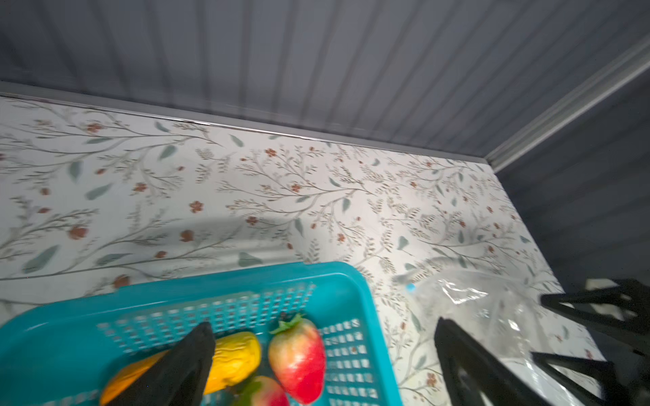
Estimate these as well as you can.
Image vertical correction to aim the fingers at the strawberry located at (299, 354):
Down
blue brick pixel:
No blue brick in this image
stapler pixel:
Stapler not found
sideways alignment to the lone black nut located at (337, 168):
No lone black nut in this image
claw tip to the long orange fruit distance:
16.8 centimeters
